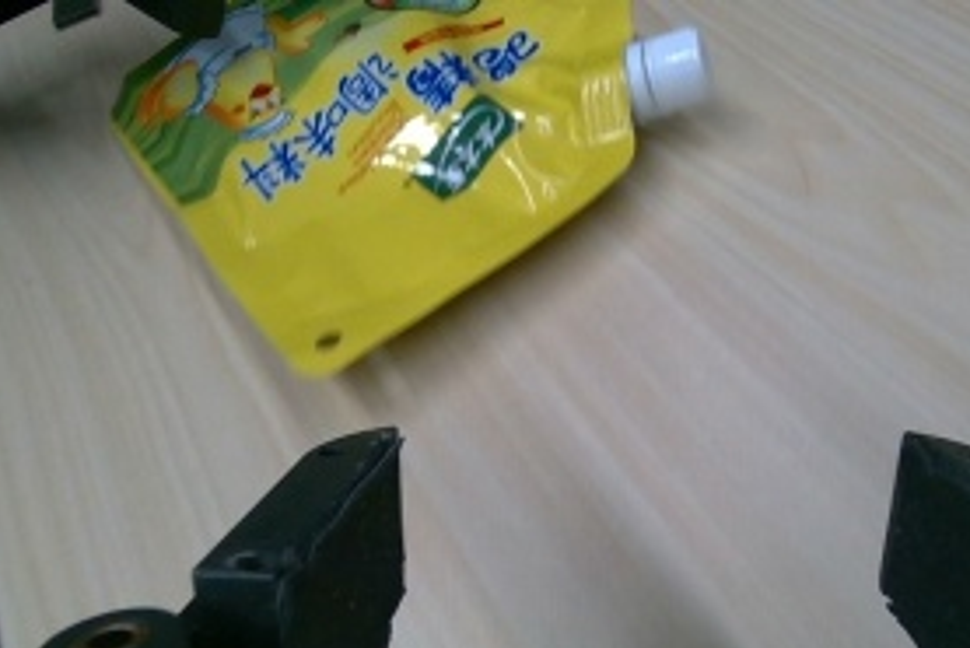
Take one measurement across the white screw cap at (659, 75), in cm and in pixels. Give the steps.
Physical size ≈ 2.2 cm
Endpoints: (627, 82), (706, 66)
Size in the image = √((706 - 627)² + (82 - 66)²) = 81 px
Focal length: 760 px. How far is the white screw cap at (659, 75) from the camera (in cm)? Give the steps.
Depth = focal length × physical size / size in the image = 760 × 2.2 / 81 = 20.6 cm
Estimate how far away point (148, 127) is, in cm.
26.9
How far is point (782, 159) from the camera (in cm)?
21.7
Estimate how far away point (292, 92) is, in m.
0.248
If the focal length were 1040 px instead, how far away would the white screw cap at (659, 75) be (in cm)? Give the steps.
Depth = focal length × physical size / size in the image = 1040 × 2.2 / 81 = 28.2 cm
